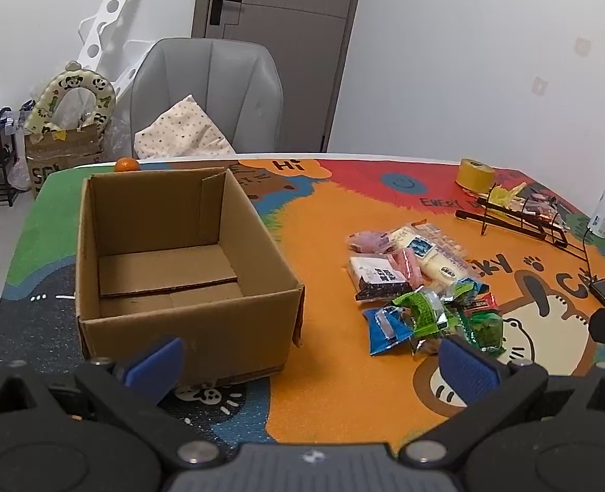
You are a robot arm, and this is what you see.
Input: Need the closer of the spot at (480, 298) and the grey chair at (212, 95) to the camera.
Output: The spot at (480, 298).
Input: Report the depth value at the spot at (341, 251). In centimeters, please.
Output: Approx. 50.0 centimeters.
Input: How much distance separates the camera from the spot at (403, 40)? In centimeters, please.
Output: Approx. 156.5 centimeters.
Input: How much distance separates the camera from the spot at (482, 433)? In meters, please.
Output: Approx. 0.063 meters.
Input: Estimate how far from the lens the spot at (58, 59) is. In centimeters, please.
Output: Approx. 152.3 centimeters.
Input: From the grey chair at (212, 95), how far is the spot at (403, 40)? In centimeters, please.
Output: Approx. 96.7 centimeters.
